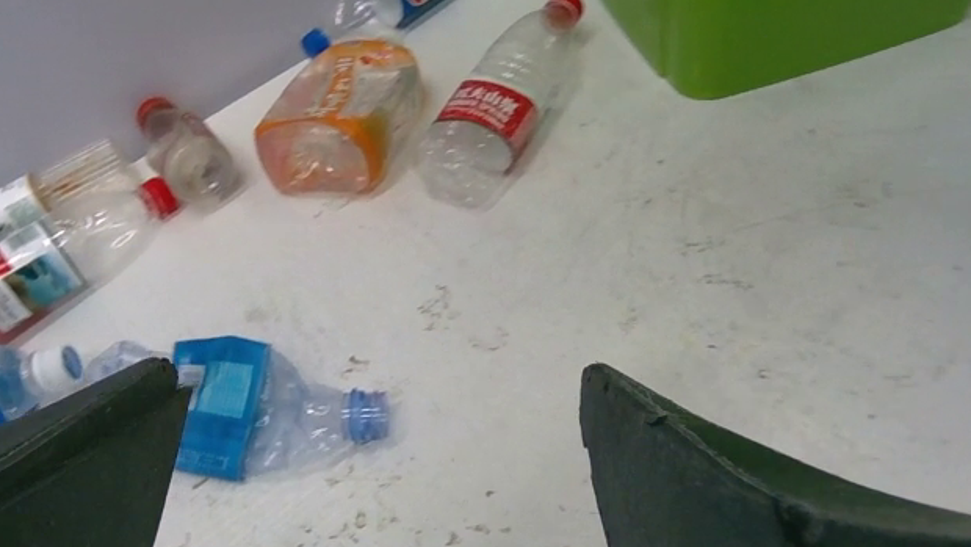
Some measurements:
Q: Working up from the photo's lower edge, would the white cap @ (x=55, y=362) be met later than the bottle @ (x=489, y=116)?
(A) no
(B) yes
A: (A)
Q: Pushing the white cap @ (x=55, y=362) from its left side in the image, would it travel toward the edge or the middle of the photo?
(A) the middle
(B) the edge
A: (A)
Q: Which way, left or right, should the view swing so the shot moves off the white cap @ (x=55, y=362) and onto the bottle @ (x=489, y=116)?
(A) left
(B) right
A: (B)
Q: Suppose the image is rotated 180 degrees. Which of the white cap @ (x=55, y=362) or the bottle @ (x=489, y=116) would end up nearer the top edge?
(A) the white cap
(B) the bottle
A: (A)
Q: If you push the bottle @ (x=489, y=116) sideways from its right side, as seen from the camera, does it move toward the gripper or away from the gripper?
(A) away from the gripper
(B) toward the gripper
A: (B)
